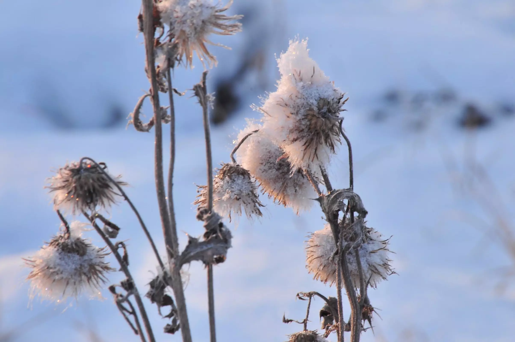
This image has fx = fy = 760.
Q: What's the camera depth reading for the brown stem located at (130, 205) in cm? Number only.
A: 24.6
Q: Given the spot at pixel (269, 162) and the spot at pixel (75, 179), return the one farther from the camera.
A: spot at pixel (269, 162)
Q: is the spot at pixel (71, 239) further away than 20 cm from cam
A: Yes
